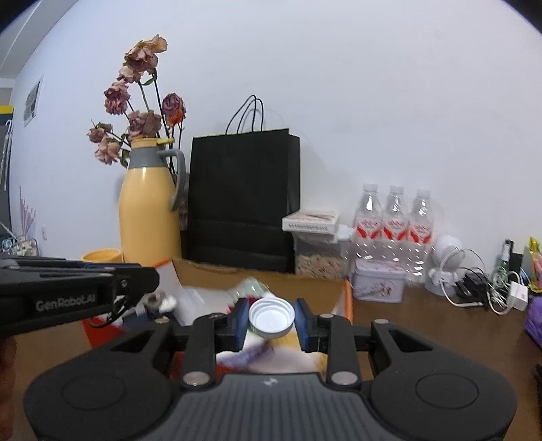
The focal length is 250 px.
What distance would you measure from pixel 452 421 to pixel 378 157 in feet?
1.946

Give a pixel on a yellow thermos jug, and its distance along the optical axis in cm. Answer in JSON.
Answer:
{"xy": [149, 207], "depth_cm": 46.0}

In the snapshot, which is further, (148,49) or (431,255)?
(431,255)

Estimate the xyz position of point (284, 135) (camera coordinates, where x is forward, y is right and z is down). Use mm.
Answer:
(469, 25, -217)

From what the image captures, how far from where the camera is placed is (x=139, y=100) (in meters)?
0.700

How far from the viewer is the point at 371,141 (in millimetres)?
527

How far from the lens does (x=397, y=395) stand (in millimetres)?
46

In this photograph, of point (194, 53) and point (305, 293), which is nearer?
point (305, 293)

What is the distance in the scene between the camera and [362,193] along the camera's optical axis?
558 mm

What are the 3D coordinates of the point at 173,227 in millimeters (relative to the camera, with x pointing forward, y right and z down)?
(509, -210, -36)

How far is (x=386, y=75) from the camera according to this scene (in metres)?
0.469

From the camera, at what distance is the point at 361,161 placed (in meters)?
0.546

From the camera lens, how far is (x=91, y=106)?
0.785 m

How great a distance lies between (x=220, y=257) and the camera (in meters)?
0.584

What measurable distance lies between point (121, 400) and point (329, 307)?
38.3 cm

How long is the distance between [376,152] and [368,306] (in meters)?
0.350

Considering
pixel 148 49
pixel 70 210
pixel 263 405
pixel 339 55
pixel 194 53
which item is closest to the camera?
pixel 263 405

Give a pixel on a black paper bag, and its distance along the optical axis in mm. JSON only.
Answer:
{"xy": [242, 200], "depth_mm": 543}

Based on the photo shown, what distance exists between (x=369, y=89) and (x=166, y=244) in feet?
1.941
